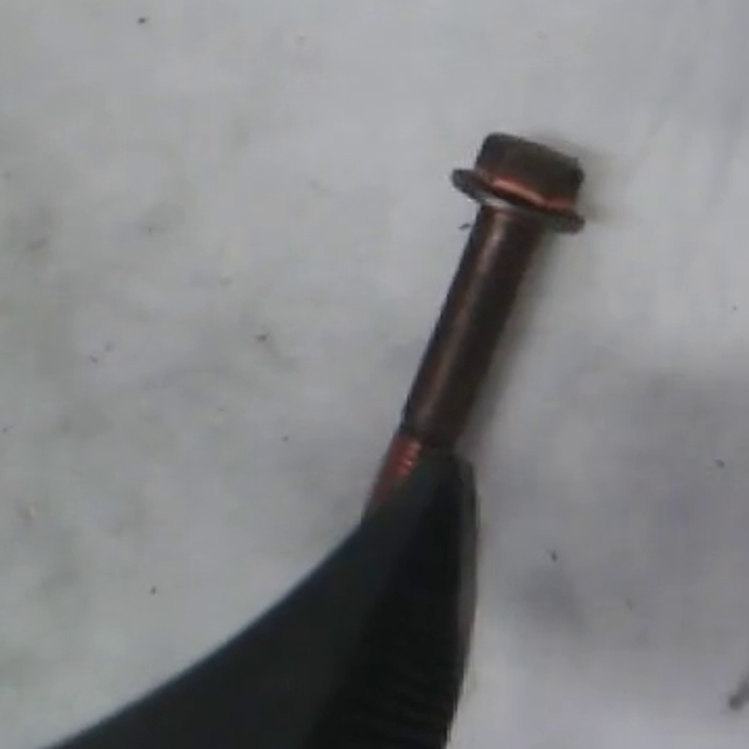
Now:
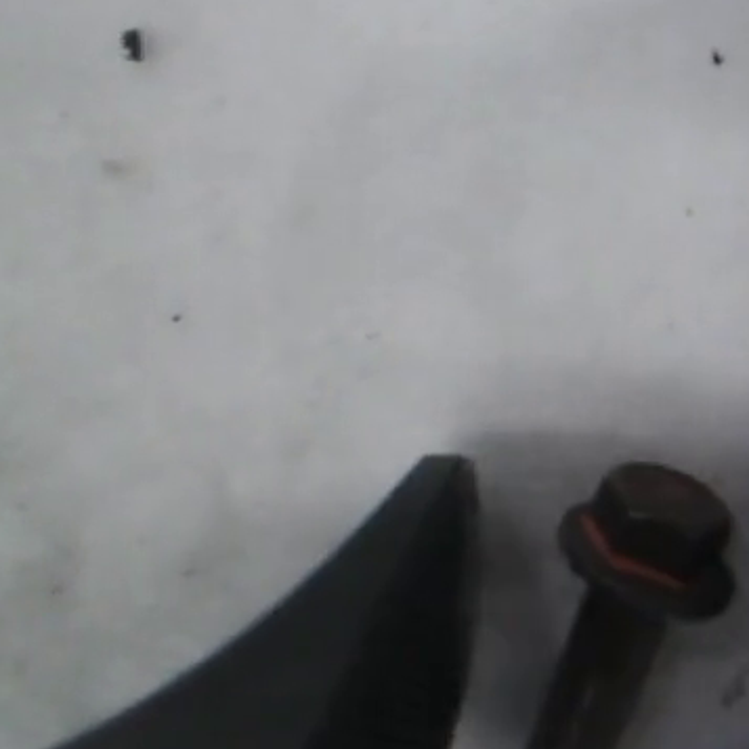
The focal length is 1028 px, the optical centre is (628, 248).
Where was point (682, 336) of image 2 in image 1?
[550, 43]
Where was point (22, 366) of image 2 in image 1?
[9, 54]
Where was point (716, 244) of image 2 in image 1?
out of view
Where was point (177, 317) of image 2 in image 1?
[141, 17]
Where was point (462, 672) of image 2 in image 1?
on the gripper
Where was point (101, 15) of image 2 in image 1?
out of view
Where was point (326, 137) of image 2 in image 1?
out of view
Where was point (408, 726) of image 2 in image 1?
on the gripper
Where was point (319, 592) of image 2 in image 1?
on the gripper
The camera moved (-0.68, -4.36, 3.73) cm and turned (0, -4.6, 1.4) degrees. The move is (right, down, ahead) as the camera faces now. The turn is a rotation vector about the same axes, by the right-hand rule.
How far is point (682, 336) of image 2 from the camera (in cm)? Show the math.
Same point in image 1: (550, 43)
Lens distortion: small
With the camera's turn undone = (550, 43) rotated by (0, 4.6, -1.4) degrees = (628, 45)
Disparity in y = 45 - 336 = -291 px
Pixels from centre = 45 - 248 = -203 px
Depth = (focal length * move down - pixels from centre * move ahead) / disparity = (1028 * (-4.36) - (-203) * 3.73) / (-291) = (-4482.08 - (-757.19)) / (-291) = -3724.89 / (-291) = 12.8 cm
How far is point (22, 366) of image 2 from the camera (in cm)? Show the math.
Same point in image 1: (9, 54)
Lens distortion: small
With the camera's turn undone = (9, 54) rotated by (0, 4.6, -1.4) degrees = (112, 76)
Disparity in y = 76 - 366 = -290 px
Pixels from centre = 76 - 248 = -172 px
Depth = (focal length * move down - pixels from centre * move ahead) / disparity = (1028 * (-4.36) - (-172) * 3.73) / (-290) = (-4482.08 - (-641.56)) / (-290) = -3840.52 / (-290) = 13.2 cm
